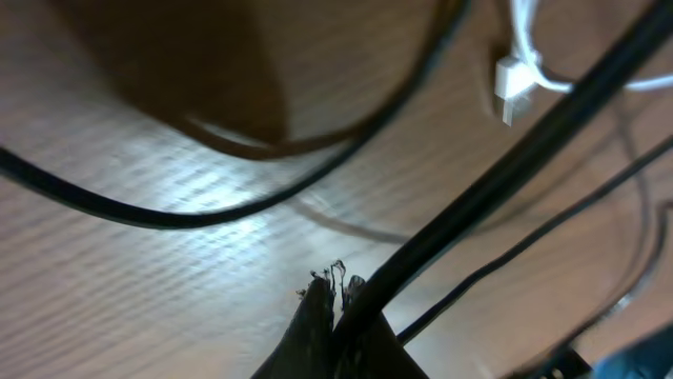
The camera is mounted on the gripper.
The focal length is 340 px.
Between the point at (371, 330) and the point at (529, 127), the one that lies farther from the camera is the point at (529, 127).
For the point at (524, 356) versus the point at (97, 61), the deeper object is the point at (524, 356).
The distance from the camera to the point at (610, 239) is 21.5 centimeters.
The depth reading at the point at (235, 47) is 9.8 centimeters.
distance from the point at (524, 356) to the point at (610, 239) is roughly 11.5 centimeters
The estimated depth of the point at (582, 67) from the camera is 13.9 centimeters.
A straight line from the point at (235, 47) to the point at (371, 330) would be 8.3 centimeters long.
